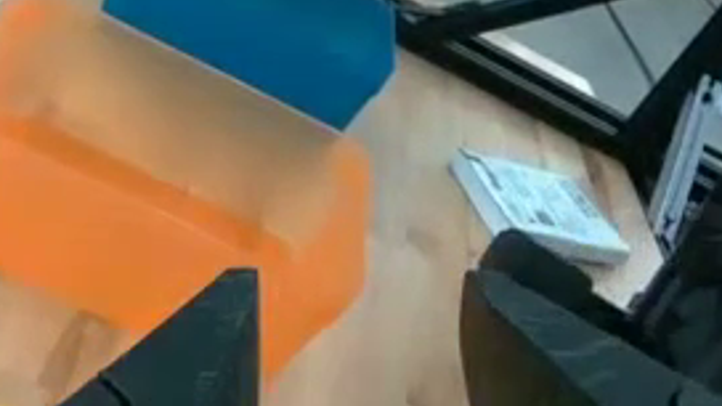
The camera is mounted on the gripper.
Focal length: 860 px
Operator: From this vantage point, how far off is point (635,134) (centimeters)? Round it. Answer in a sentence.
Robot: Relative to the camera, point (635,134) sits at a depth of 78 cm.
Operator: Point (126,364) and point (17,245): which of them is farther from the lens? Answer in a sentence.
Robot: Comparing how far point (126,364) and point (17,245) are from the camera, the farther is point (17,245).
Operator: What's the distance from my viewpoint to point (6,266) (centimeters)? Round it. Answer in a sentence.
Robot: The range from the camera to point (6,266) is 33 cm.
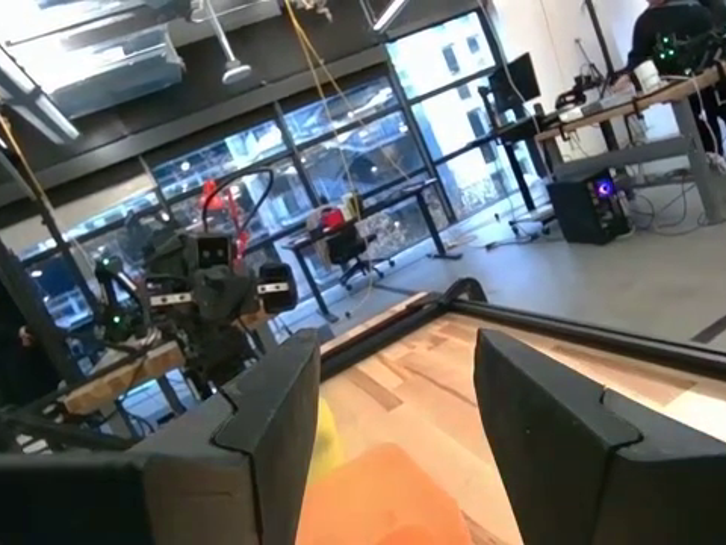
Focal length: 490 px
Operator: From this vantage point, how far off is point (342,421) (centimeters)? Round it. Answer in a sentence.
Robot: Relative to the camera, point (342,421) sits at a depth of 61 cm.
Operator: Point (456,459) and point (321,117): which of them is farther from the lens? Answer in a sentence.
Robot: Comparing how far point (456,459) and point (321,117) are from the camera, the farther is point (321,117).
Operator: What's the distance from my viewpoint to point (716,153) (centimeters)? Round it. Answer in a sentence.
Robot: The range from the camera to point (716,153) is 295 cm.
